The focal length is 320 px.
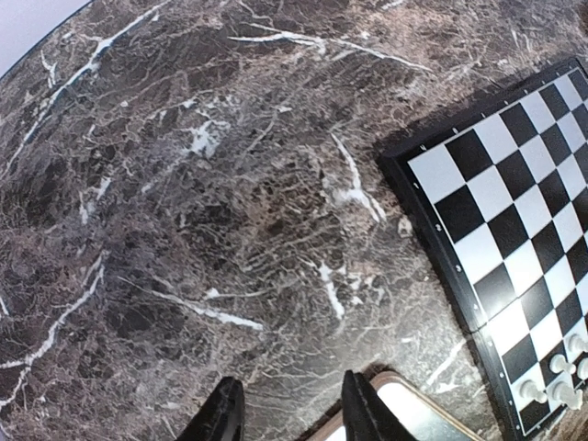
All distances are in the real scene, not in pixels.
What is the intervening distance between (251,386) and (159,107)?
226mm

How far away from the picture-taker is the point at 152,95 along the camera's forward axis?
23.1 cm

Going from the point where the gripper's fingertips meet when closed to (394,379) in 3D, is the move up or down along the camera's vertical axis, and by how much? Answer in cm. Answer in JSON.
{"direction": "down", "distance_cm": 5.8}

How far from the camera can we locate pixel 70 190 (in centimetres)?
22.7

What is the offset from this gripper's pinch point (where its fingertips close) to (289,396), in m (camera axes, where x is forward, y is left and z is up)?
(0.111, 0.000, -0.072)

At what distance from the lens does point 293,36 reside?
0.23 meters

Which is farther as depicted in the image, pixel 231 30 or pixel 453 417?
pixel 231 30

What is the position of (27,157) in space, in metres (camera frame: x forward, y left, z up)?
(0.234, 0.255, 0.063)

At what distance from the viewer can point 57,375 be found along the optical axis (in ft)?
0.69

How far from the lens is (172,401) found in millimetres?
206

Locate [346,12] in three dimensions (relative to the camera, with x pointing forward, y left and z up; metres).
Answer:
(0.232, -0.053, 0.183)

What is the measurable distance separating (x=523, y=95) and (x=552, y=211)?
101 millimetres

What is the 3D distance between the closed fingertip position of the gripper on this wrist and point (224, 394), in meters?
0.03

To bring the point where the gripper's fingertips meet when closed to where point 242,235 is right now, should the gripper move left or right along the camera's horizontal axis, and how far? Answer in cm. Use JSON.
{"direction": "left", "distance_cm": 3.3}

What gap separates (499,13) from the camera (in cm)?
22.7

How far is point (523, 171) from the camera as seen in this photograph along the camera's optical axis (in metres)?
0.19

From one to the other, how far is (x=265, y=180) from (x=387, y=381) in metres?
0.17

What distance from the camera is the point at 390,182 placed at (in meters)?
0.21

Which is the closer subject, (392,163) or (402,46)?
(392,163)

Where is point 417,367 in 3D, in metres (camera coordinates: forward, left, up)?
(0.201, -0.097, -0.107)

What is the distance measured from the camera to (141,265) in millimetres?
218

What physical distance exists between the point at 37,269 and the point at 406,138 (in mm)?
332

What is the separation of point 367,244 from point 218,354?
131mm

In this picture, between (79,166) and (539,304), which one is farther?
(79,166)

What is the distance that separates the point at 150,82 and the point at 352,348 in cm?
26.3
